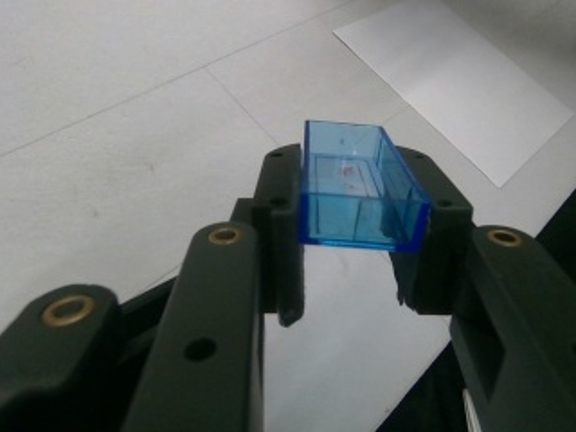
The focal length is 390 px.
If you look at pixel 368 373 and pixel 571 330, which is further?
pixel 368 373

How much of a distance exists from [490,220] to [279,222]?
0.571 feet

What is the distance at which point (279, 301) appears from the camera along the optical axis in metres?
0.09

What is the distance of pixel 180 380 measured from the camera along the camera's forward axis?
5.1 cm

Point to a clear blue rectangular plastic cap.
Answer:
[360, 188]

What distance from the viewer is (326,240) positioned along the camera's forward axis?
0.09 meters

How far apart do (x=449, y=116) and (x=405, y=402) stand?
174mm

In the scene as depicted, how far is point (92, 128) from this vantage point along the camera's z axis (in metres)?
0.20

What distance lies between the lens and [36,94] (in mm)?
206

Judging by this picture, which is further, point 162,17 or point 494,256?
point 162,17

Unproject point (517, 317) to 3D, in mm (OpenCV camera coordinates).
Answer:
(35, 16, 58)

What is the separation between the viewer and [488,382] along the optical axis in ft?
0.23

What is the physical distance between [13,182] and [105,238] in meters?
0.05

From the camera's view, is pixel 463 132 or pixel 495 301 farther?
pixel 463 132

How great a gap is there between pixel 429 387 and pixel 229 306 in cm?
14.8

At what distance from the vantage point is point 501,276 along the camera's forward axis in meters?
0.07

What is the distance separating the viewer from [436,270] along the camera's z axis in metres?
0.09

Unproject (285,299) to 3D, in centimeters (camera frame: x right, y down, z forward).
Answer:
(0.0, 2.0, 9.2)
